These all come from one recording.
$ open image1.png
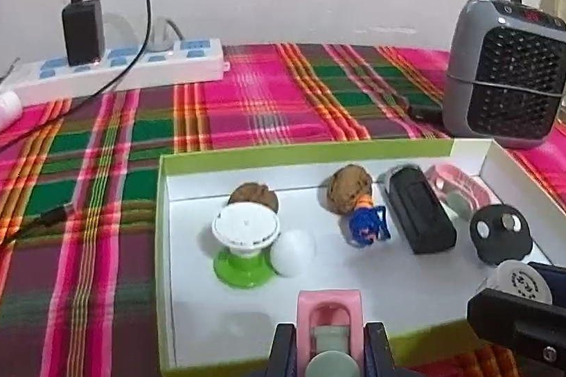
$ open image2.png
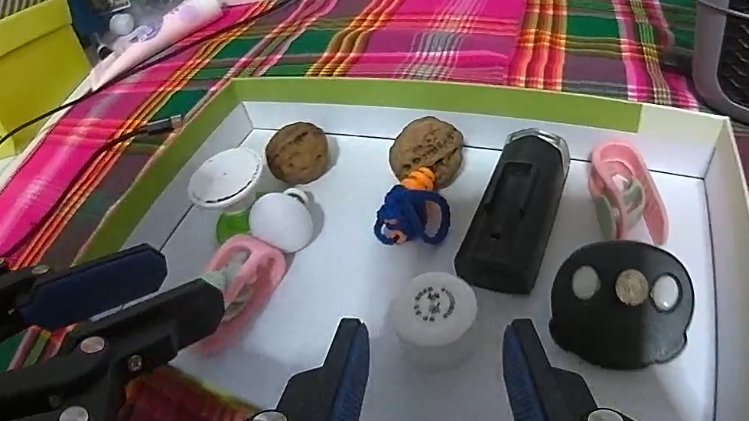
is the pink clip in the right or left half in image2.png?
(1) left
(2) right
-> 1
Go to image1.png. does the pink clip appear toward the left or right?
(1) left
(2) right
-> 2
